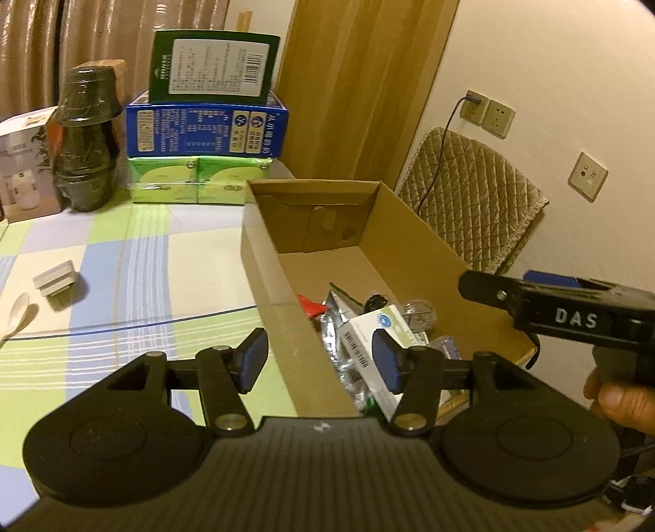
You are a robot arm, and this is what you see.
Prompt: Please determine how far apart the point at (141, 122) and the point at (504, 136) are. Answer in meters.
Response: 0.826 m

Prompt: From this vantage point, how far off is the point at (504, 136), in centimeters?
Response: 65.7 cm

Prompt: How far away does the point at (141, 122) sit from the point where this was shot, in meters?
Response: 0.397 m

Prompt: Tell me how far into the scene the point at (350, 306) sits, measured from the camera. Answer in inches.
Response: 14.0 in

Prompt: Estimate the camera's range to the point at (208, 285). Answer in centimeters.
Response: 39.5 cm

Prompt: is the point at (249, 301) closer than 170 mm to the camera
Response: no

